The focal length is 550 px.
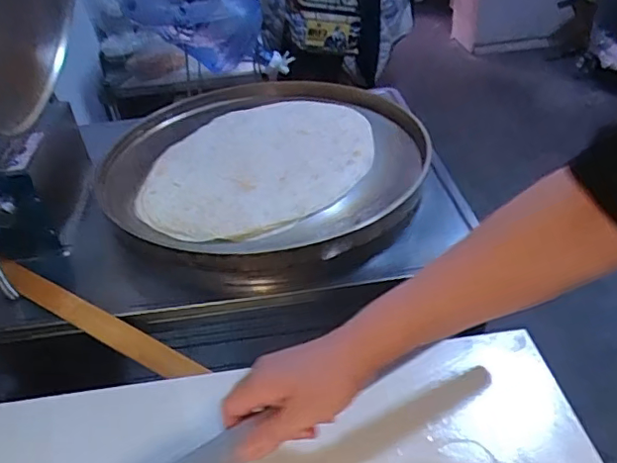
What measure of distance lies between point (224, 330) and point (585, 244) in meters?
0.544

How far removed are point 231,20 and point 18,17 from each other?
66.8 centimetres

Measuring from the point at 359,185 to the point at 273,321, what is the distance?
0.282 metres

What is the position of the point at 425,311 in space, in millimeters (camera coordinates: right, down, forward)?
(87, 59, 411)

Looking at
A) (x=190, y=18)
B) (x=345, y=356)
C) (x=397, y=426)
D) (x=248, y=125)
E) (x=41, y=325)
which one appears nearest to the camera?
(x=345, y=356)

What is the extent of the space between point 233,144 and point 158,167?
6.03 inches

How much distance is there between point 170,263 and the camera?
813 mm

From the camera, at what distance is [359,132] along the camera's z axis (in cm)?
107.5

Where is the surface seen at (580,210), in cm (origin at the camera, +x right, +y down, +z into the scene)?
(18.9, -1.5, 38.7)

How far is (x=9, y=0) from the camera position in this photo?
1.138 m

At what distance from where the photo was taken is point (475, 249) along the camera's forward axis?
0.422 metres

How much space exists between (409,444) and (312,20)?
1849 millimetres

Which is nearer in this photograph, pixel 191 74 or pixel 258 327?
pixel 258 327

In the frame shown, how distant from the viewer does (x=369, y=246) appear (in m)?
0.837

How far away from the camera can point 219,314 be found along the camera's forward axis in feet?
2.579

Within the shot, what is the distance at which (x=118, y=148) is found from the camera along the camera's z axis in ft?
3.508

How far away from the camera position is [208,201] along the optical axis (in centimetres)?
90.7

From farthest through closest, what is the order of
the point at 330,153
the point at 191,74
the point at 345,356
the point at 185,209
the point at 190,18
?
the point at 191,74 > the point at 190,18 > the point at 330,153 > the point at 185,209 > the point at 345,356

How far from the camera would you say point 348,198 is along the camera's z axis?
91.3cm

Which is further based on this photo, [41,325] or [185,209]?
[185,209]

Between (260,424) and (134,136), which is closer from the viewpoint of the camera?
(260,424)

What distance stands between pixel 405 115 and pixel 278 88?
286 millimetres

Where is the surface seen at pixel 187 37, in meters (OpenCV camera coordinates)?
(-0.364, -0.586, 1.666)
